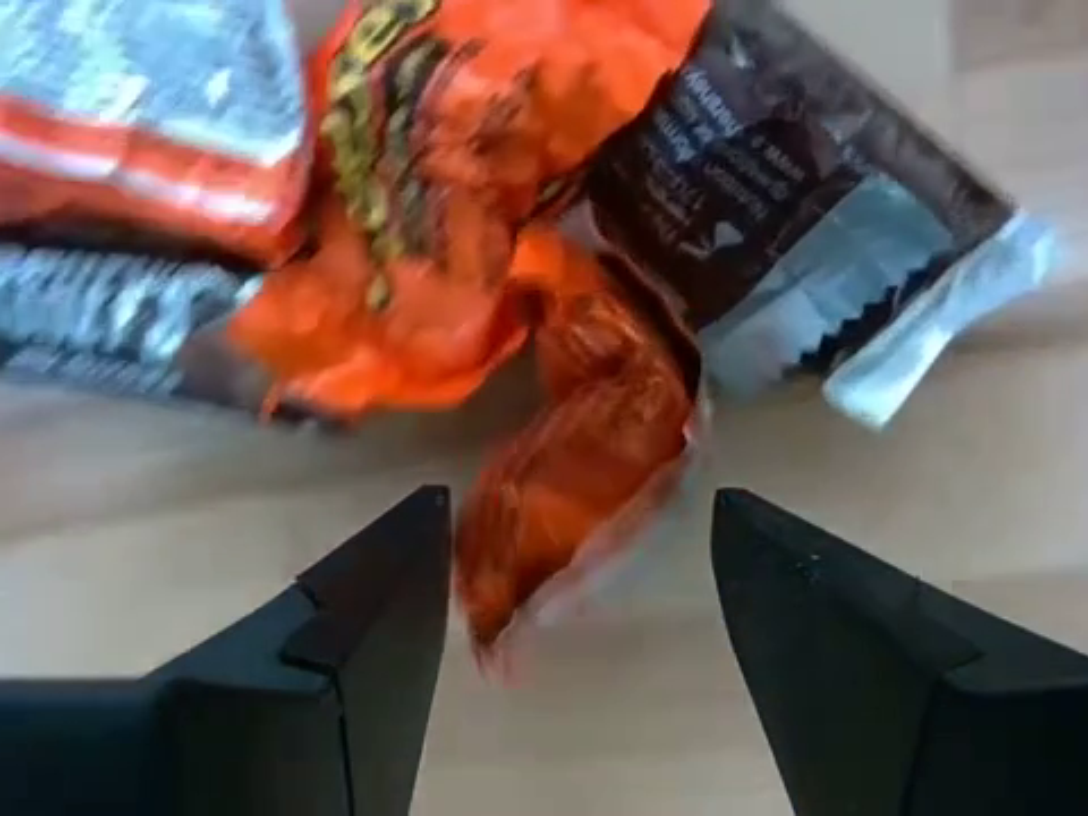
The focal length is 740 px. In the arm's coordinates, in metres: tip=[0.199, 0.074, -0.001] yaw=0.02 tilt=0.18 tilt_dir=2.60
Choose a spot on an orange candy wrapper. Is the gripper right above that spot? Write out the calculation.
Orange candy wrapper: pixel (570, 463)
Where the gripper would land: (605, 529)
Error right in the image ≈ -0.005 m
Error up in the image ≈ 0.011 m
Image right, in the arm's axes = (cos(yaw), sin(yaw)) = (cos(0.02), sin(0.02)) = (1.000, 0.020)
Image up, in the arm's axes = (-sin(yaw), cos(yaw)) = (-0.020, 1.000)
Move = error right × image right + error up × image up = -0.005 × (1.000, 0.020) + 0.011 × (-0.020, 1.000) = (-0.005, 0.011) m
Target = tip + move = (0.199, 0.074) + (-0.005, 0.011) = (0.194, 0.085) m
Length of the move = √((-0.005)² + 0.011²) = 0.012 m
Lined up (within 0.02 m)? 0.012 < 0.02, so yes
